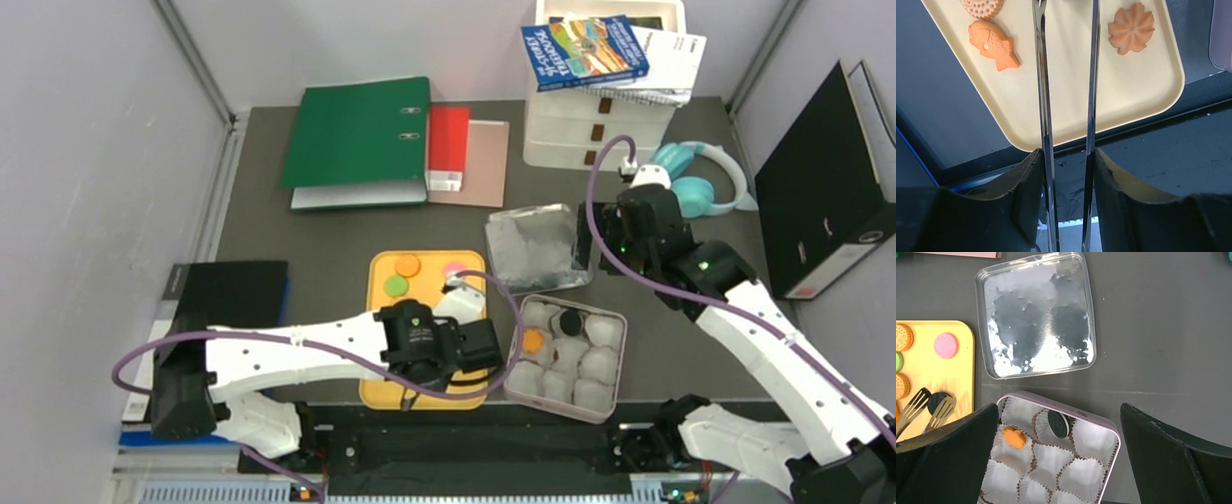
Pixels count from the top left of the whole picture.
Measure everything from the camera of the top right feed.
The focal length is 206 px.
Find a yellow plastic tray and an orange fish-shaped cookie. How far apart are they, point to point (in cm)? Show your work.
Yellow plastic tray: at (1127, 90), depth ~ 22.5 cm
Orange fish-shaped cookie: at (993, 45), depth ~ 21.8 cm
Difference in the image plane ~ 15.2 cm
Depth difference = 22.5 - 21.8 = 0.7 cm
Total distance = sqrt(difference in the image plane**2 + depth difference**2) = sqrt(15.2**2 + 0.7**2) = 15.2 cm
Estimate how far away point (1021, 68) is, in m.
0.24
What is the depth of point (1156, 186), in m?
0.27
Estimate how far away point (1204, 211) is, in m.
0.03
